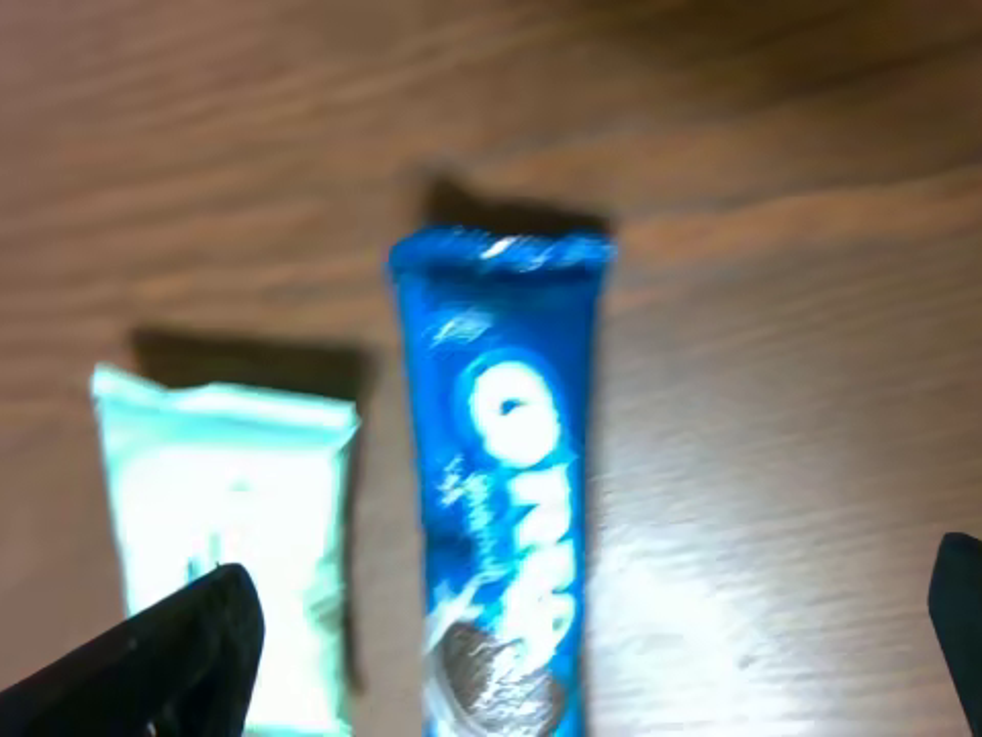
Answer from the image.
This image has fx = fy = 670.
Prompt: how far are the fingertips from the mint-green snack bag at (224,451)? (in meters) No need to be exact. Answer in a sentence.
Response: Right now, the mint-green snack bag at (224,451) is 0.16 m from the gripper tips.

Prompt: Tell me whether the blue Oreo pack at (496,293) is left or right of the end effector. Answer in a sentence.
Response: To bring the tool in line with the blue Oreo pack at (496,293), nudge it left.

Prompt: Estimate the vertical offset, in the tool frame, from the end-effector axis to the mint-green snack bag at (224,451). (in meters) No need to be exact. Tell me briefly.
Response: You'd move 0.04 m down.

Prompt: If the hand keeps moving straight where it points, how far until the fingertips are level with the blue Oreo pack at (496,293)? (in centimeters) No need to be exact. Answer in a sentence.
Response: The along-axis distance from the fingertips to the blue Oreo pack at (496,293) works out to 10 cm.

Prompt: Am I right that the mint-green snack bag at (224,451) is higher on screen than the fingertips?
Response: Yes.

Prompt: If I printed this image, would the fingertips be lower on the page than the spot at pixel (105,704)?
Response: No.

